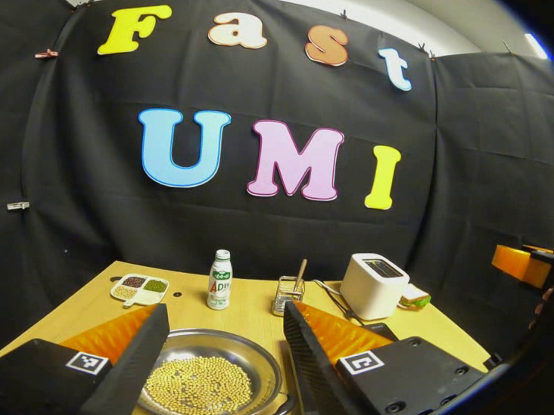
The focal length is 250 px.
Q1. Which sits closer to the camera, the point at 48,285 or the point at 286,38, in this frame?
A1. point at 48,285

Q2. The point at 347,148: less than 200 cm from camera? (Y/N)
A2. Y.

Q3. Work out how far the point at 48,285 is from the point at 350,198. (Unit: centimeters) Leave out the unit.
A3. 132.2

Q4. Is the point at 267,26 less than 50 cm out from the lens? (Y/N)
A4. N.

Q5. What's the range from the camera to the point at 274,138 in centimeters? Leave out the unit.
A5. 84.9

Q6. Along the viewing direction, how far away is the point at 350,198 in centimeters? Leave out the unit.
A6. 94.7

